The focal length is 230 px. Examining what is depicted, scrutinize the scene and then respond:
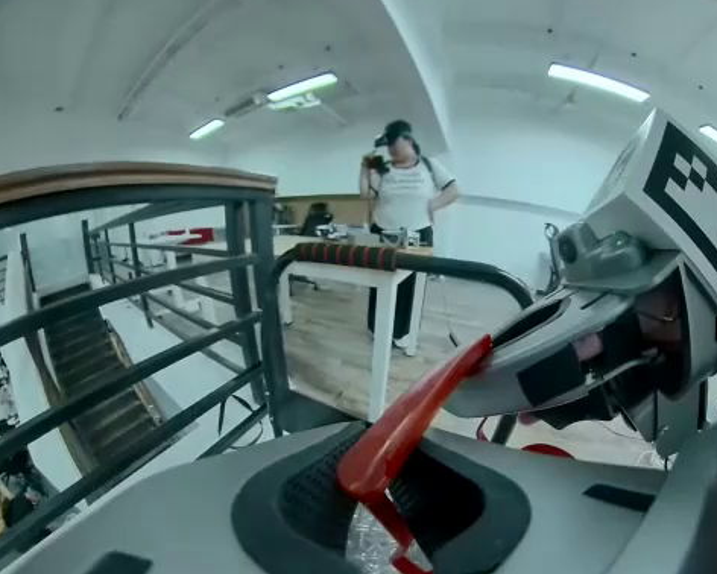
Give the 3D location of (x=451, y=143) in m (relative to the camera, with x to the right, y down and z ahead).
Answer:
(1.469, -2.346, 3.271)

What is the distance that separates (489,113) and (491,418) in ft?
14.140

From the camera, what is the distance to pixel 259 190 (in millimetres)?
605

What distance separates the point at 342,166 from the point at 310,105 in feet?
4.357

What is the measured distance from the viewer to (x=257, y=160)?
519.7 cm

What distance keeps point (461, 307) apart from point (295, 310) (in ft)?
6.191

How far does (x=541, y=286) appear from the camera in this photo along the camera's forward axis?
3.286m

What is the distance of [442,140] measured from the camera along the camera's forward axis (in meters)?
2.945

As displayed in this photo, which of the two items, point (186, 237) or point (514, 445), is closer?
point (514, 445)

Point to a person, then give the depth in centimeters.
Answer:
(403,217), 146.2 centimeters

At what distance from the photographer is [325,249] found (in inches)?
16.06

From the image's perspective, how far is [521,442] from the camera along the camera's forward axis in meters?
0.805

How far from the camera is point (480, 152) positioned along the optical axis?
3.233 metres

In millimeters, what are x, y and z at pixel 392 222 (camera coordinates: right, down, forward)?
(224, -431, 1501)

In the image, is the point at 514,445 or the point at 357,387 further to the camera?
the point at 357,387

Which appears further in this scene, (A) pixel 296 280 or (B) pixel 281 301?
(A) pixel 296 280

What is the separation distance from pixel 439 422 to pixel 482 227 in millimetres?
3525

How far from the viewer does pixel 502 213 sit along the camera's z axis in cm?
335.9
